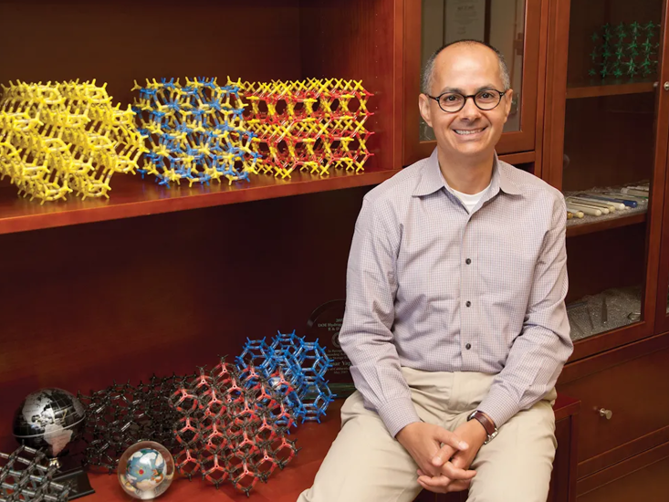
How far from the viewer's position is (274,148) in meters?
1.63

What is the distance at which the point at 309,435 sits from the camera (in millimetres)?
1735

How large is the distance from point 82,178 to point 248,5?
2.21 ft

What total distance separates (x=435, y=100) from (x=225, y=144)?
17.5 inches

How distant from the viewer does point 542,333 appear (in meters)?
1.61

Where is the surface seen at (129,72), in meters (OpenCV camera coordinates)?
(-0.46, -0.40, 1.66)

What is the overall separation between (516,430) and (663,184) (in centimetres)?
102

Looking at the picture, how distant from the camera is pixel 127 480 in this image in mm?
1443

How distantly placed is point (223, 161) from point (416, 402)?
25.5 inches

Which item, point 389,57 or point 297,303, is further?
point 297,303

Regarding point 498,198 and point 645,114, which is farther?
point 645,114

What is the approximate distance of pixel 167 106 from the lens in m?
1.51

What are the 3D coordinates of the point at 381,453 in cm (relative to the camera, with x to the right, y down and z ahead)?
(9, 40, 149)

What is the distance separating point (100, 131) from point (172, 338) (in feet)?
1.99

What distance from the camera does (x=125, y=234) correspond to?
1722mm

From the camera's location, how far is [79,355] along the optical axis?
171 cm

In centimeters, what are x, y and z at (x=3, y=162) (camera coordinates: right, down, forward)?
(-59, -16, 133)

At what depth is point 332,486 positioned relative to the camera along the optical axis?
55.8 inches

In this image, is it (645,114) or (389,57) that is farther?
(645,114)

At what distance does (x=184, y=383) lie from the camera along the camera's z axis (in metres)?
1.63

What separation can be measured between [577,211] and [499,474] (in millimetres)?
904
